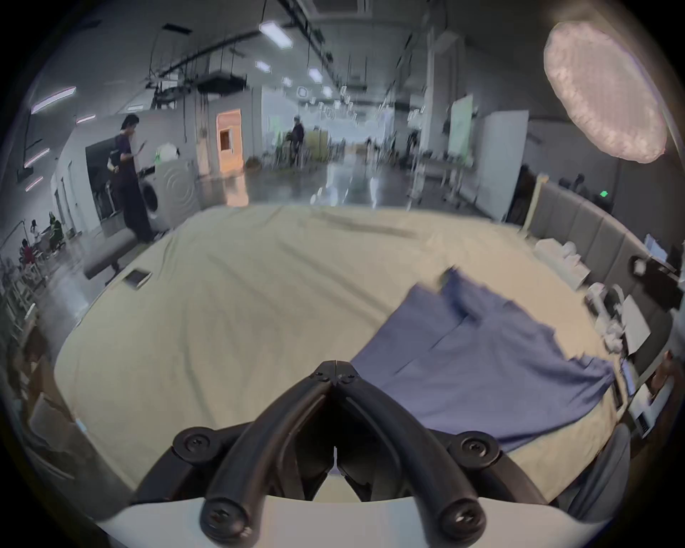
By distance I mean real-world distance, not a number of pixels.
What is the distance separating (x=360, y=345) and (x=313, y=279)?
0.199 meters

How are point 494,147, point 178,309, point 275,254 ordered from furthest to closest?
1. point 494,147
2. point 275,254
3. point 178,309

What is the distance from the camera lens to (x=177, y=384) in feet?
0.743

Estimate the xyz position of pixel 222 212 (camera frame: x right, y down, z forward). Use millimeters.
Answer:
(-603, -317, 877)

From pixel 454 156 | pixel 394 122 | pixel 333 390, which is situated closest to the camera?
pixel 333 390

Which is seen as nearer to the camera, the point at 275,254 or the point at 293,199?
the point at 275,254

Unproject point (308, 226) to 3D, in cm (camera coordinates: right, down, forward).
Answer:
(-12.3, -17.3, 70.6)

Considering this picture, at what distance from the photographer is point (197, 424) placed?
186mm

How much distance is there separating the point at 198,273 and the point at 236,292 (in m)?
0.171

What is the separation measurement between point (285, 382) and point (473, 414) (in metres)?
0.287

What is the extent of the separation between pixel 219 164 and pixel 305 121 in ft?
10.846

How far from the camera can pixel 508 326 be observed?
13.56 inches

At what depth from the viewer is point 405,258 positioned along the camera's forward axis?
0.550m

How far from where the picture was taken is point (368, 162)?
19.575 feet

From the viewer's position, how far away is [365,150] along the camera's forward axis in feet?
18.822

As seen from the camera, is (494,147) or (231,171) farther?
(231,171)

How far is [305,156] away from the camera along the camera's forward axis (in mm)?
5127

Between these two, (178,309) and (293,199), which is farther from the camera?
(293,199)

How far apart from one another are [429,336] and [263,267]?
0.412 m

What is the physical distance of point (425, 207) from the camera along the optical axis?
2.688 meters

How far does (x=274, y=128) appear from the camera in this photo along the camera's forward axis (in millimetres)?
5454

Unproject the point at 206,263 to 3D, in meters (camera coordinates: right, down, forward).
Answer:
(-0.392, -0.033, 0.500)

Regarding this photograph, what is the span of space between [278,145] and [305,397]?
7.293 meters
